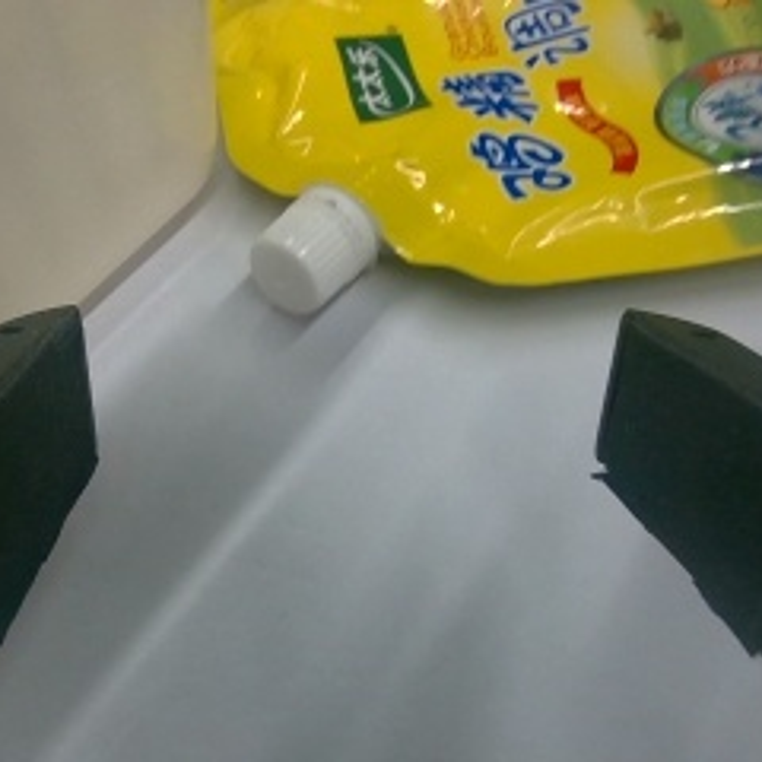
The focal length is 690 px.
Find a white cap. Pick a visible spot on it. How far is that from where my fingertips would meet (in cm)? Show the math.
Where the fingertips would meet: pixel (335, 351), depth ≈ 10.8 cm
White cap: pixel (312, 268), depth ≈ 14.0 cm
Ahead = object depth − fingertip depth = 14.0 − 10.8 = 3.2 cm
Right of the fingertips ≈ -0.3 cm
Down from the fingertips ≈ -1.8 cm
Distance = √(ahead² + right² + down²) = √(3.2² + (-0.3)² + (-1.8)²) = 3.7 cm
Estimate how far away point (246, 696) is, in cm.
11.4
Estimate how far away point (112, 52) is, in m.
0.117
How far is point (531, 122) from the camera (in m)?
0.173
